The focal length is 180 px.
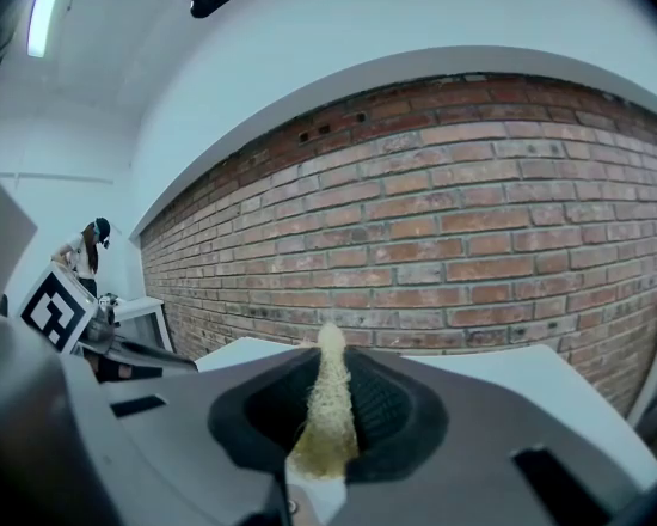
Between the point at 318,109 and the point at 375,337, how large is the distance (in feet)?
2.400

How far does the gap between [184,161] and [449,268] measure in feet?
3.481

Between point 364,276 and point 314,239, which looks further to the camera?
point 314,239

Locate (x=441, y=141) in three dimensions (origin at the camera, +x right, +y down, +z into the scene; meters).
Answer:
(0.284, -0.306, 0.355)

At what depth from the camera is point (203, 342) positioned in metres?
0.905

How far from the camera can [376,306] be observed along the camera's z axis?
46.8 cm

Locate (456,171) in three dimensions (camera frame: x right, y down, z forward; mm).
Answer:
(312, -221, 351)

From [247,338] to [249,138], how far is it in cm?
67.4

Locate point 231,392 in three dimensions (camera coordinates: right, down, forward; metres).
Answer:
(-0.035, 0.047, 0.053)

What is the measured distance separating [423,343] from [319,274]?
1.143ft

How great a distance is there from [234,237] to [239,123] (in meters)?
0.419

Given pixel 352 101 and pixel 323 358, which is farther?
pixel 352 101

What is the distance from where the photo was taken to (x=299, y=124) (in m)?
0.516

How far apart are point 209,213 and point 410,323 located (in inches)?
36.62

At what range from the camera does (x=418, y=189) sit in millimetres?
397

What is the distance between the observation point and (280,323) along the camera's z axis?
0.617 meters

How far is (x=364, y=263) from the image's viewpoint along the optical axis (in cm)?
47.3

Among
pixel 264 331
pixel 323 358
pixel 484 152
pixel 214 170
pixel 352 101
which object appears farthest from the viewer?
pixel 214 170

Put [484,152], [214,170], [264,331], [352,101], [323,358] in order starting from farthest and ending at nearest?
[214,170] → [264,331] → [352,101] → [484,152] → [323,358]

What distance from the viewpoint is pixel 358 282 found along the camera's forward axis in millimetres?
484

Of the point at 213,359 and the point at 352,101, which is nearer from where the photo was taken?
the point at 213,359

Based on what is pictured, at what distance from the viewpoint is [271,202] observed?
0.588 meters

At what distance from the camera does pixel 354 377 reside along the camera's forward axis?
0.098 meters
